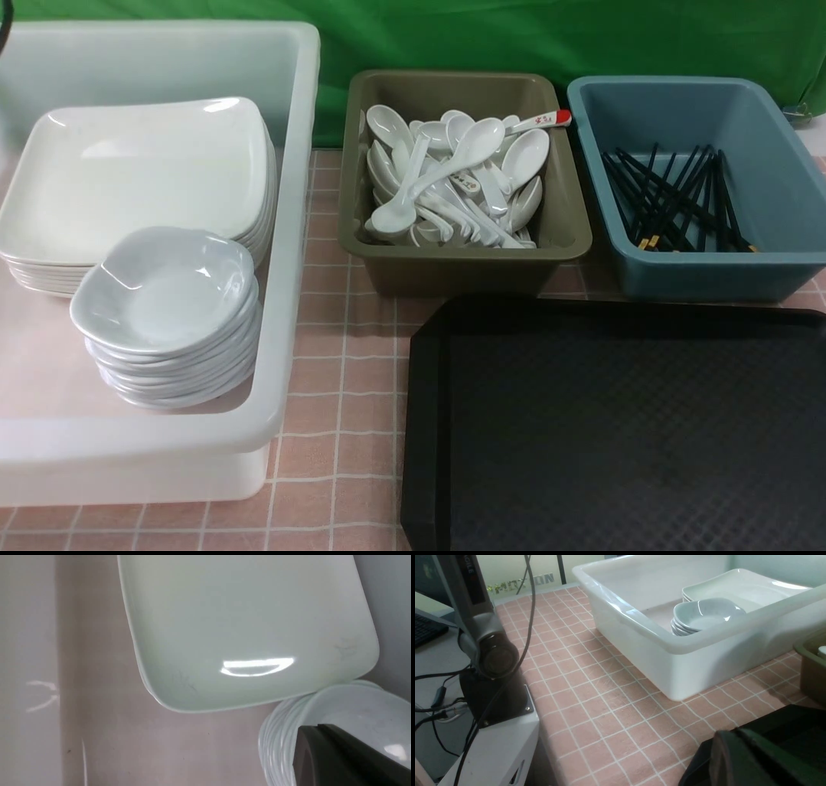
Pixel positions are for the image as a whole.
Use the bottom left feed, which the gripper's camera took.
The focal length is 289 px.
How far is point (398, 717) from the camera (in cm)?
25.5
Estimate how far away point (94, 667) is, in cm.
31.0
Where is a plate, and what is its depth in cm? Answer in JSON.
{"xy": [243, 629], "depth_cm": 30.1}
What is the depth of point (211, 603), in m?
0.305
